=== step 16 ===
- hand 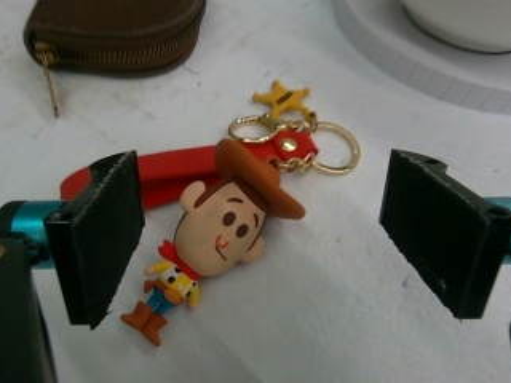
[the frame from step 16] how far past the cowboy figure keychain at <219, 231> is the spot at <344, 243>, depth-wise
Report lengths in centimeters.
2.7 cm
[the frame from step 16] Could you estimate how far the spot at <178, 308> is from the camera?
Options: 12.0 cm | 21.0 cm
12.0 cm
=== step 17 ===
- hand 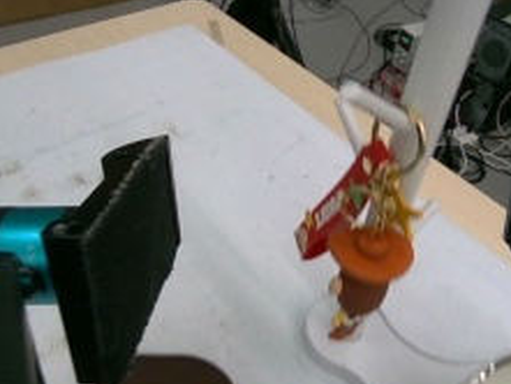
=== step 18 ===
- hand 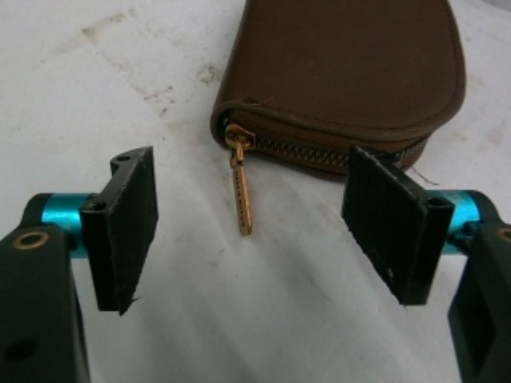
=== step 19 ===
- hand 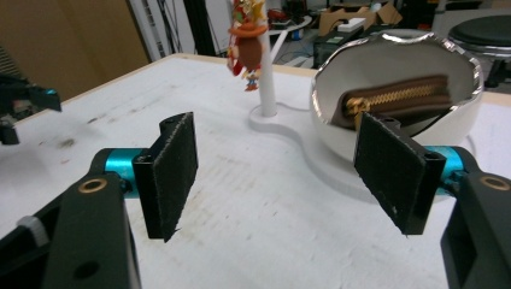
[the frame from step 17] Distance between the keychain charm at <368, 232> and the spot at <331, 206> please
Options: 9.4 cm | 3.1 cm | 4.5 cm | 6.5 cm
3.1 cm
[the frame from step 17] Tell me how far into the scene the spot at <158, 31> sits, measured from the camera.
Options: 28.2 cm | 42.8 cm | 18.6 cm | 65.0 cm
65.0 cm
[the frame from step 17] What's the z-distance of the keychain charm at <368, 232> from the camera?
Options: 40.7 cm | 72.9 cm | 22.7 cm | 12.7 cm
22.7 cm
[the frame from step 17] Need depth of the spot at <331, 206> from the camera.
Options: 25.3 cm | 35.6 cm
25.3 cm
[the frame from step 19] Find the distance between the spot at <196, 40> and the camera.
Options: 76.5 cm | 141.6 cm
141.6 cm
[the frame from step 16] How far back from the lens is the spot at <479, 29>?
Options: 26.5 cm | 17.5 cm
17.5 cm
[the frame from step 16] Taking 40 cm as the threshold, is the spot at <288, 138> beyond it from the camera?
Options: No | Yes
No
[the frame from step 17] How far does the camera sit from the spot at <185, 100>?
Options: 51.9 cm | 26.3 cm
51.9 cm
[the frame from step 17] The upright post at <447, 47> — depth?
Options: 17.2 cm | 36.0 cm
17.2 cm
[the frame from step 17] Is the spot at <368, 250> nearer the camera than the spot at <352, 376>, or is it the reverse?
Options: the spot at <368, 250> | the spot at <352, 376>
the spot at <368, 250>
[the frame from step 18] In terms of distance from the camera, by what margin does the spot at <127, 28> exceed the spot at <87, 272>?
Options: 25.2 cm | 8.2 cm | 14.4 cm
8.2 cm
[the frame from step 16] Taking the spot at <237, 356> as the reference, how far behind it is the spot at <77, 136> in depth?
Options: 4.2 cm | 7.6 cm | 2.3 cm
4.2 cm
